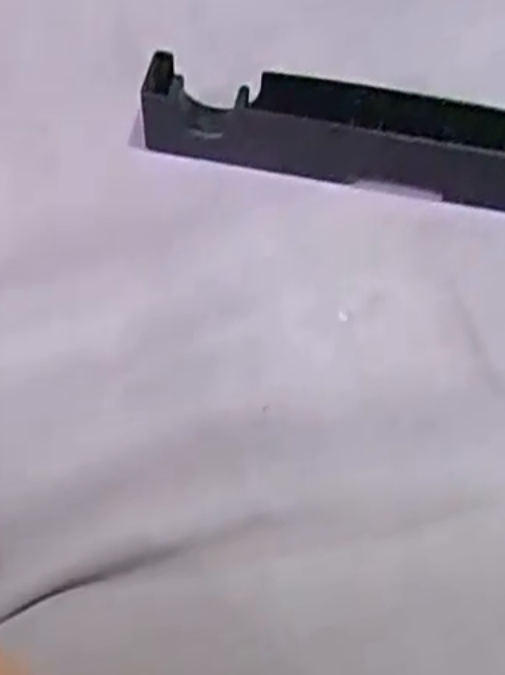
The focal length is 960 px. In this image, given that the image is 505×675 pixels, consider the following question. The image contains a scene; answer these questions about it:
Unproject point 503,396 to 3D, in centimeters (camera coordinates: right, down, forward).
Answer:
(8.5, 2.0, 32.3)

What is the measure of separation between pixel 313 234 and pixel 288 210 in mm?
17

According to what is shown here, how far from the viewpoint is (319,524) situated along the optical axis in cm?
29.0

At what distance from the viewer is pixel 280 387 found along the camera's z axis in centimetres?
31.9

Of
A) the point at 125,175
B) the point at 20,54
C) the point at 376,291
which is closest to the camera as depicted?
the point at 376,291

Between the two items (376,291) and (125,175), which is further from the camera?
(125,175)

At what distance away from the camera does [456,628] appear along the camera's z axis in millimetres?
283

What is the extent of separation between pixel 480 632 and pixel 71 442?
143mm

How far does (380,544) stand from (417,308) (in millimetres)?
92

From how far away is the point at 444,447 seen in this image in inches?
12.14

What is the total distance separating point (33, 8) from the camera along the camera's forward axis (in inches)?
17.08

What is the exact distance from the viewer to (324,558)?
0.942 feet

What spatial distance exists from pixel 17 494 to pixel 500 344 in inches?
6.78

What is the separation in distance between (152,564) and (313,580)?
0.160 feet

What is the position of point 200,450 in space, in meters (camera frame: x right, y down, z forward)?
(-0.017, 0.036, 0.303)

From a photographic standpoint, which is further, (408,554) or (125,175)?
(125,175)

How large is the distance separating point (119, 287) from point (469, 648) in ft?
0.565

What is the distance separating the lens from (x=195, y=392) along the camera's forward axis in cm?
32.0

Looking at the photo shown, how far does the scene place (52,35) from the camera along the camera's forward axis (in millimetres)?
427

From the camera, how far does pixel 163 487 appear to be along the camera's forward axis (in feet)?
0.961

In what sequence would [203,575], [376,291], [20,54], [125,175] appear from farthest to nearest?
1. [20,54]
2. [125,175]
3. [376,291]
4. [203,575]

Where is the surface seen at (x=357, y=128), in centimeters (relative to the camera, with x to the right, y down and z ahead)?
(4.0, -7.9, 36.9)

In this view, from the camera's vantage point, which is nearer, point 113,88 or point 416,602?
point 416,602
